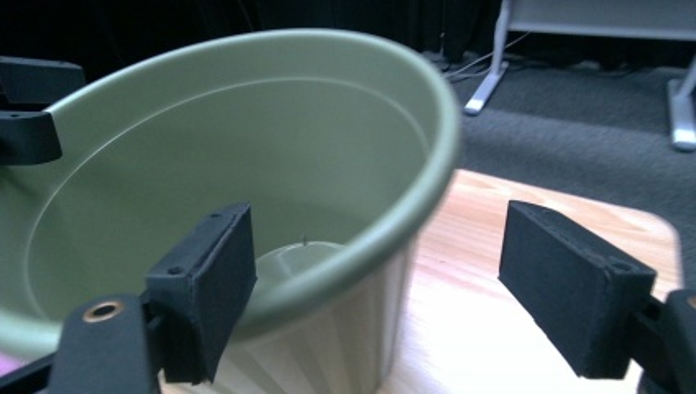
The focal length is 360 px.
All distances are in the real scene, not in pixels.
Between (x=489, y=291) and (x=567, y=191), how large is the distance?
3.781 feet

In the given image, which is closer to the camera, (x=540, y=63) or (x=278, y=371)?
(x=278, y=371)

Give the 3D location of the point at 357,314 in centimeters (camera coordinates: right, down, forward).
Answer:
(0.4, 4.5, 13.8)

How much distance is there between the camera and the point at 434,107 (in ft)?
0.57

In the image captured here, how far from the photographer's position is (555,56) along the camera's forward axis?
1.84 metres

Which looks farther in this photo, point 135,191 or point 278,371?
point 135,191

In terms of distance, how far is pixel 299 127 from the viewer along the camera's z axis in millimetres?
266

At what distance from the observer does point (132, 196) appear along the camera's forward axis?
0.23m

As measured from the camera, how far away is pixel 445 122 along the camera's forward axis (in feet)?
0.51

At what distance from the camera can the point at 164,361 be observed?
6.4 cm

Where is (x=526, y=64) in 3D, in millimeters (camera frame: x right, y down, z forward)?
(958, -707, 1901)

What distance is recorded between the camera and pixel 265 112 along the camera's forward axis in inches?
10.36

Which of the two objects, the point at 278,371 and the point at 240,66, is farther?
the point at 240,66

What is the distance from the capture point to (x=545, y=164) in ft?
4.43

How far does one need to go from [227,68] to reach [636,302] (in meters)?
0.26

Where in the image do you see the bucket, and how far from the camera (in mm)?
(248, 164), 275 mm

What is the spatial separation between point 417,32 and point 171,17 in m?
1.31

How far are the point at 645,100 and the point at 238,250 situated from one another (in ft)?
6.68
